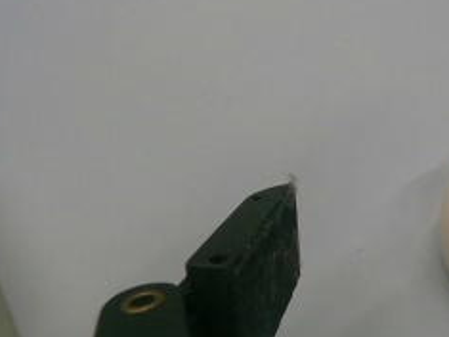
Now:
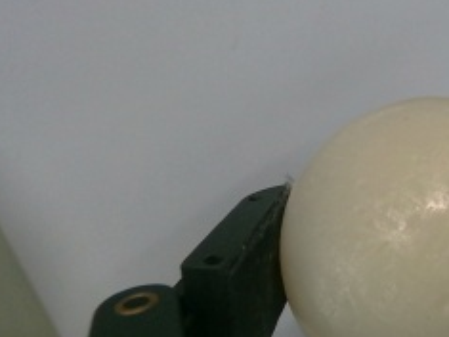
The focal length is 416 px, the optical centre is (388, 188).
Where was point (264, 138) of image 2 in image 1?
[252, 184]
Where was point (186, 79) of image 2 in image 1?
[186, 129]
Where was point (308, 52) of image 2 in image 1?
[299, 111]
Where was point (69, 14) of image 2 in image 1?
[87, 68]
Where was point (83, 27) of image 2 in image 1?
[98, 80]
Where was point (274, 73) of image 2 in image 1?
[266, 128]
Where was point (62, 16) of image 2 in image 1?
[80, 70]
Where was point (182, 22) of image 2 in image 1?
[188, 80]
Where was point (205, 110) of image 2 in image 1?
[200, 156]
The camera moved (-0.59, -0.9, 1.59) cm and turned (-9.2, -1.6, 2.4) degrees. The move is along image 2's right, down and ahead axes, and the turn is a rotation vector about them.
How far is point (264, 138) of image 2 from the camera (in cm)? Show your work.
In image 1: (252, 184)
Lens distortion: small
With the camera's turn undone = (252, 184) rotated by (9.2, 1.6, -2.4) degrees = (262, 122)
Disparity in y = 122 - 138 = -16 px
Pixels from centre = 122 - 188 = -66 px
Depth = (focal length * move down - pixels from centre * move ahead) / disparity = (416 * (-0.9) - (-66) * 1.59) / (-16) = (-374.4 - (-104.94)) / (-16) = -269.46 / (-16) = 16.8 cm
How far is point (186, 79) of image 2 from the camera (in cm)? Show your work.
In image 1: (186, 129)
Lens distortion: small
With the camera's turn undone = (186, 129) rotated by (9.2, 1.6, -2.4) degrees = (190, 69)
Disparity in y = 69 - 79 = -10 px
Pixels from centre = 69 - 188 = -119 px
Depth = (focal length * move down - pixels from centre * move ahead) / disparity = (416 * (-0.9) - (-119) * 1.59) / (-10) = (-374.4 - (-189.21)) / (-10) = -185.19 / (-10) = 18.5 cm
